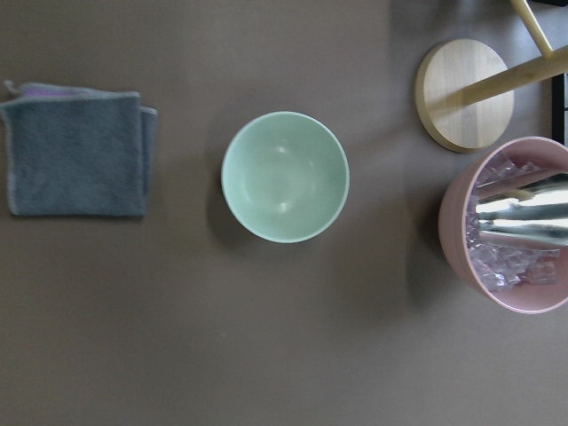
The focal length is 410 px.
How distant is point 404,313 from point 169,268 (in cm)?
29.0

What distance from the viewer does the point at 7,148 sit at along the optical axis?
0.393 meters

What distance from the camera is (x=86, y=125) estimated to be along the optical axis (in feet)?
1.338

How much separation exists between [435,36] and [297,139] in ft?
0.815

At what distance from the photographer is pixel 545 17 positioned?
589 millimetres

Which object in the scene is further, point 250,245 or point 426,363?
point 426,363

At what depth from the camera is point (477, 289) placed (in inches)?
17.85

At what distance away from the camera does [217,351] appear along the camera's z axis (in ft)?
1.475

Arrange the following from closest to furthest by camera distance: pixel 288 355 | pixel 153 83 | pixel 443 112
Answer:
pixel 153 83, pixel 288 355, pixel 443 112

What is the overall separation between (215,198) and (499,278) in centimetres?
34.8

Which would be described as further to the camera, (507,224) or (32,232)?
(507,224)

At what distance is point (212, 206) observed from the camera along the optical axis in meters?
0.450

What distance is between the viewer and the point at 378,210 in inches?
19.87

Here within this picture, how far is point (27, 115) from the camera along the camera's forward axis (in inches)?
15.46

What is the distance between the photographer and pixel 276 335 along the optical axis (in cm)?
46.8

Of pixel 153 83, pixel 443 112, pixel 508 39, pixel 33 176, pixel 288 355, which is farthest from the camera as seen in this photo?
pixel 508 39

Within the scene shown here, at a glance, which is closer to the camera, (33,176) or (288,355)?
(33,176)

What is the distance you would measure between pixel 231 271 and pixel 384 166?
0.226 m

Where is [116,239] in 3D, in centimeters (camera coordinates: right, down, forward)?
(-17.3, 2.8, 42.2)

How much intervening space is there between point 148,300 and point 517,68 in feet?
1.551

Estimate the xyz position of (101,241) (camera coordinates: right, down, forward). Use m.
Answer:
(-0.187, 0.031, 0.418)

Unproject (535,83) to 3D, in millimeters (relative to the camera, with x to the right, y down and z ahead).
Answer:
(354, -181, 579)

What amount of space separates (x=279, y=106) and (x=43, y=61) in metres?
0.243
